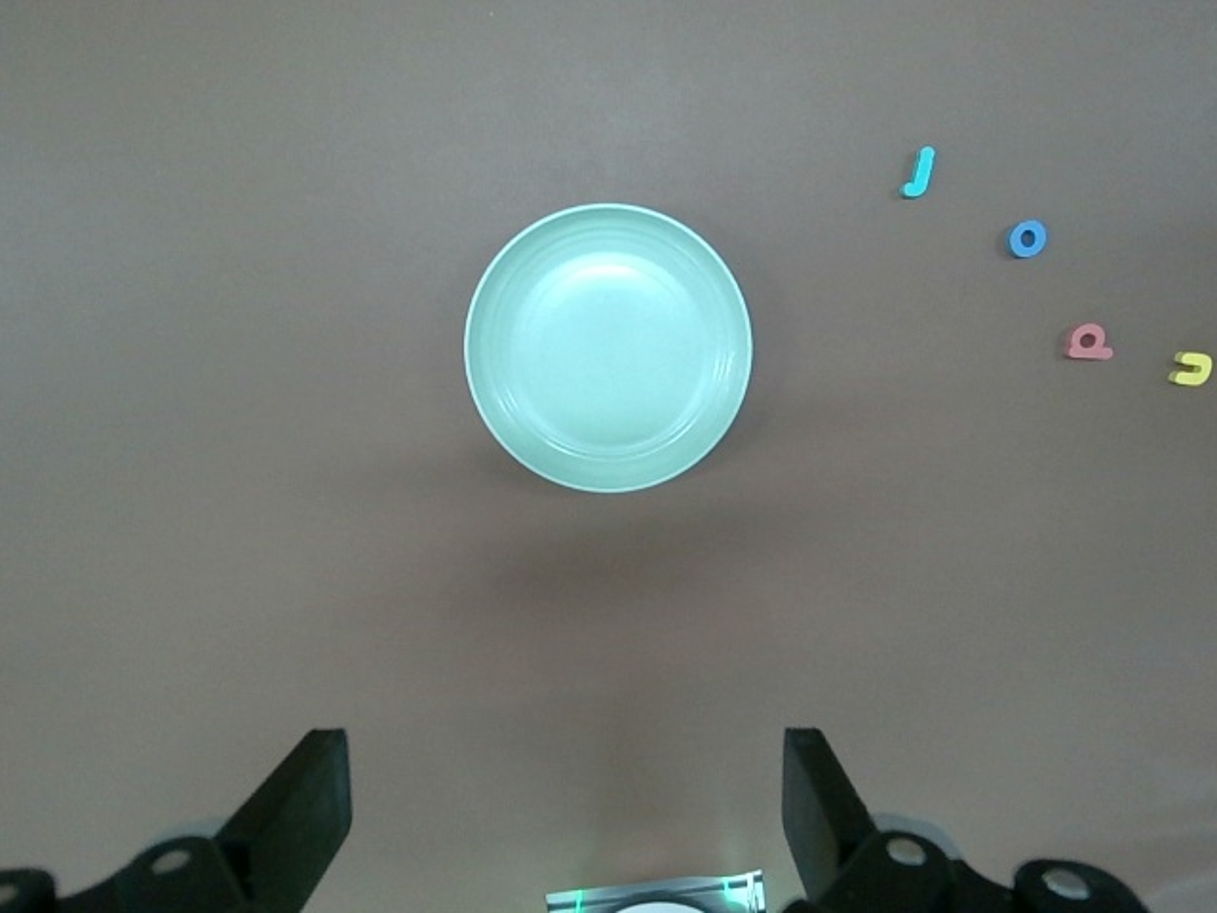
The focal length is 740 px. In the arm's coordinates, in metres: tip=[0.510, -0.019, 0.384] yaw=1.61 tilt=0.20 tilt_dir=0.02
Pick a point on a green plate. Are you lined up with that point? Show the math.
Green plate: pixel (609, 347)
Spot straight below the gripper: (600, 399)
Gap right in the image: about 0.007 m
Gap up in the image: about 0.038 m
Image right, in the arm's axes = (cos(yaw), sin(yaw)) = (cos(1.61), sin(1.61)) = (-0.039, 0.999)
Image up, in the arm's axes = (-sin(yaw), cos(yaw)) = (-0.999, -0.039)
Move = gap right * image right + gap up * image up = 0.007 * (-0.039, 0.999) + 0.038 * (-0.999, -0.039) = (-0.038, 0.006) m
Goal = tip + move = (0.510, -0.019) + (-0.038, 0.006) = (0.472, -0.013) m
Length of the move = sqrt((-0.038)^2 + 0.006^2) = 0.038 m
Lined up (within 0.02 m)? 0.038 >= 0.02, so no
